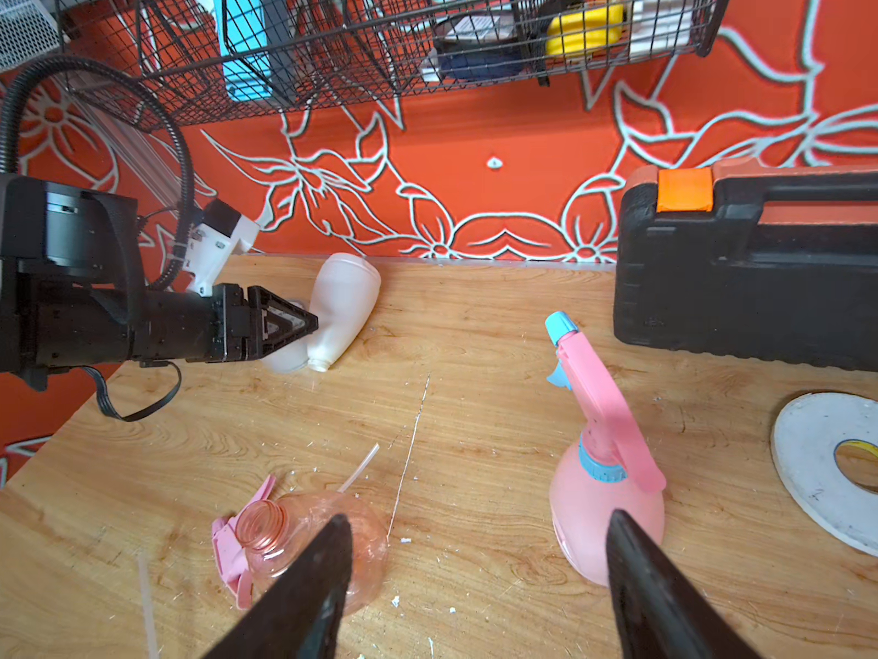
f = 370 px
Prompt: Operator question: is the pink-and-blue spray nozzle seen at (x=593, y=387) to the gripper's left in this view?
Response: No.

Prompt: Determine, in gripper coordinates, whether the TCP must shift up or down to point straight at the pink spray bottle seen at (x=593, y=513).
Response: Move the gripper down.

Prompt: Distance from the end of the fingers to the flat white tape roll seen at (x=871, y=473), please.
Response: My estimate: 374 millimetres.

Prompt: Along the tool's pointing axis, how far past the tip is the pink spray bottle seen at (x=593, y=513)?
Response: Roughly 94 millimetres.

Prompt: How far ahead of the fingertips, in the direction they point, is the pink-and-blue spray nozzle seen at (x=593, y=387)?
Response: It's 85 millimetres.

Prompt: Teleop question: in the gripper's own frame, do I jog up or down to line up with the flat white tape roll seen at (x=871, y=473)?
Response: Move the gripper down.

